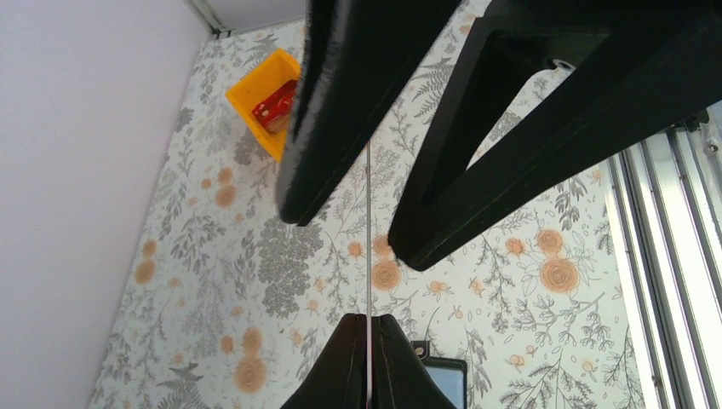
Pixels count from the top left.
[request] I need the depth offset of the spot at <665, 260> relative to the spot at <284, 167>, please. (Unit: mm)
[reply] 316
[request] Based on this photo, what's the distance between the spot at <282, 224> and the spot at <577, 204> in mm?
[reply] 397
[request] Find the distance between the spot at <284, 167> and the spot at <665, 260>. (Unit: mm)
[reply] 469
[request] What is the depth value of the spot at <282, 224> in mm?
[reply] 555
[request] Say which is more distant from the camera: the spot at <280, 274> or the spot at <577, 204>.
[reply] spot at <280, 274>
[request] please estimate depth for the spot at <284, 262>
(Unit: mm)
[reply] 529
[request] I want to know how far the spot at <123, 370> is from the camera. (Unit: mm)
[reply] 539
